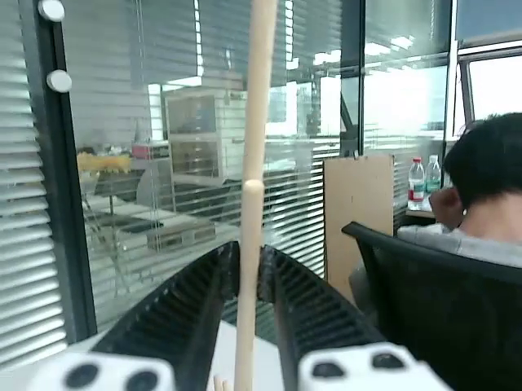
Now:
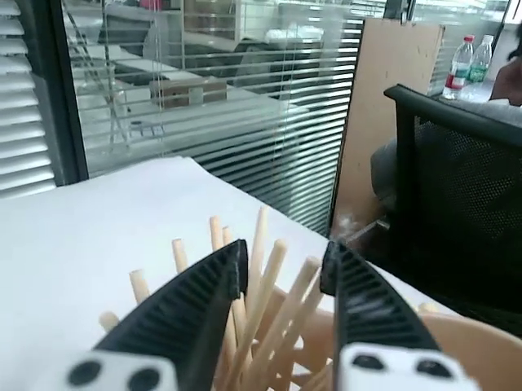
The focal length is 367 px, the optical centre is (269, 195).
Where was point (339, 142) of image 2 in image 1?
[322, 263]
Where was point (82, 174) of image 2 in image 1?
[92, 329]
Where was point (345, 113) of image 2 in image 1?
[322, 236]
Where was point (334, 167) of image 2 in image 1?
hidden
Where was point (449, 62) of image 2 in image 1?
[406, 179]
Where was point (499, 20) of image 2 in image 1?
[441, 139]
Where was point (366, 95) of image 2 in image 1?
[336, 221]
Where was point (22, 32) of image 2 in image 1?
[47, 218]
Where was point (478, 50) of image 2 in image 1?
[427, 168]
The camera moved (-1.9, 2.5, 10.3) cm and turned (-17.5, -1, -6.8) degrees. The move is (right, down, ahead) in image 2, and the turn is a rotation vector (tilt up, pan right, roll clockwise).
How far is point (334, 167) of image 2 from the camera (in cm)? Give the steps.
Same point in image 1: hidden, so can't triangulate
Depth ≈ 104.2 cm
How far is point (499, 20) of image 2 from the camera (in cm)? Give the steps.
Same point in image 1: (441, 139)
Lens distortion: small
With the camera's turn undone = (441, 139) rotated by (17.5, 1, 6.8) degrees = (478, 38)
Parallax in x = 478 - 499 = -21 px
Pixels from centre = 478 - 269 = 209 px
Depth = (focal length · move right - pixels from centre · move ahead) / parallax = (367 · (-1.9) - 209 · 10.3) / (-21) = (-697.3 - 2152.7) / (-21) = -2850 / (-21) = 135.7 cm
